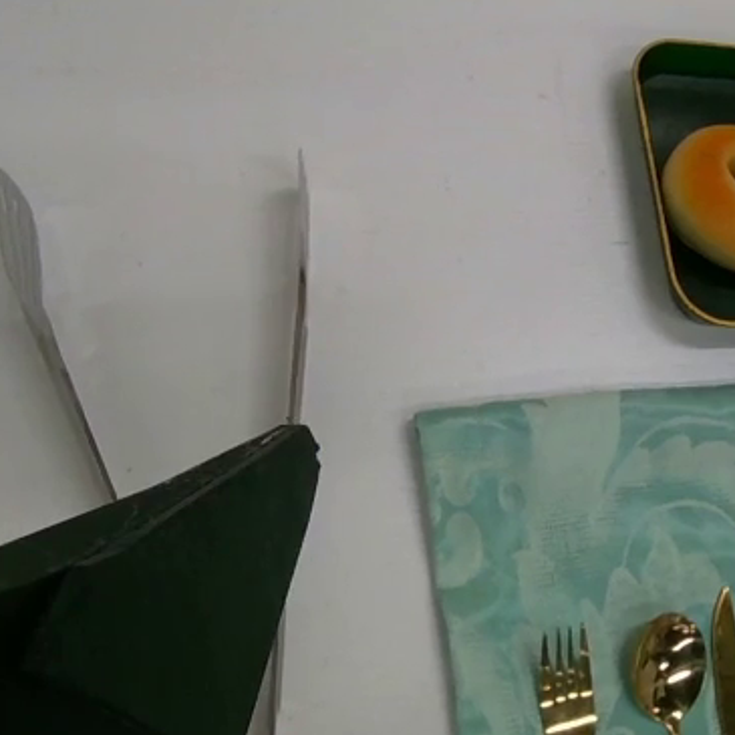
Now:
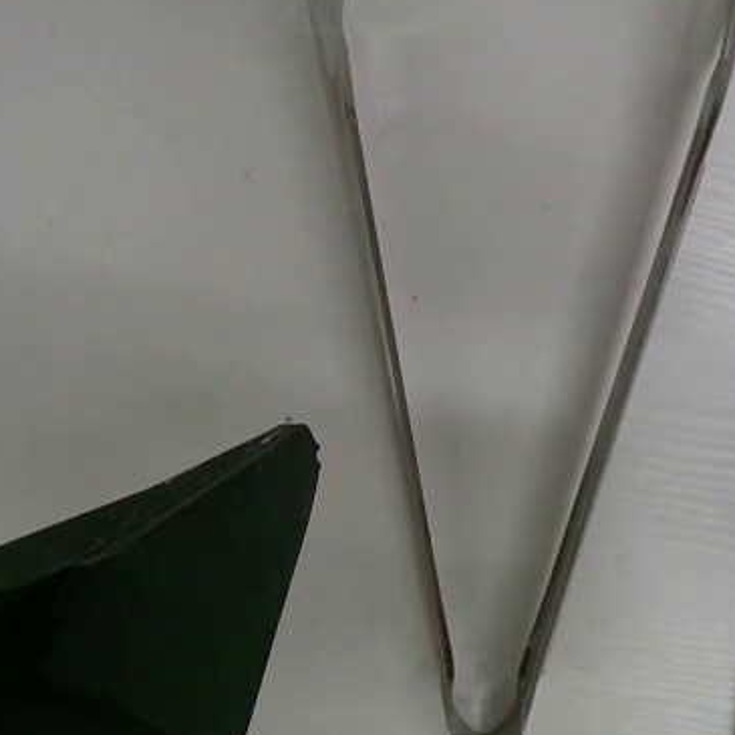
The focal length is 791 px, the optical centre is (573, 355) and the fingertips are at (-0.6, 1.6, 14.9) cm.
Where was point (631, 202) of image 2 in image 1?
[271, 370]
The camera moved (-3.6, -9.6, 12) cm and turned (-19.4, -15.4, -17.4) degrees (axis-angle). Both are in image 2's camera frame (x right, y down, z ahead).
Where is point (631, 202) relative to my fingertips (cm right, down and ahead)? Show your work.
Match in image 1: (271, 370)
Lens distortion: small
Without the rotation = (271, 370) rotated by (19.4, 15.4, 17.4) degrees = (534, 42)
Parallax in y = 42 − 202 = -160 px
Pixels from centre = 42 − 355 = -313 px
Depth = (focal length × move down − pixels from centre × move ahead) ÷ parallax = (791 × (-9.6) − (-313) × 12) ÷ (-160) = (-7593.6 − (-3756)) ÷ (-160) = -3837.6 ÷ (-160) = 24.0 cm
Right of the camera = (x − centre x) × depth ÷ focal length = (631 − 573) × 24.0 ÷ 791 = 1.8 cm
Down from the camera = (y − centre y) × depth ÷ focal length = (202 − 355) × 24.0 ÷ 791 = -4.6 cm
From the fingertips = (right, down, depth) − fingertips = (1.8, -4.6, 24.0) − (-0.6, 1.6, 14.9) = (2.4, -6.2, 9.1) cm
If I closed now, would that point be between the fingertips? no
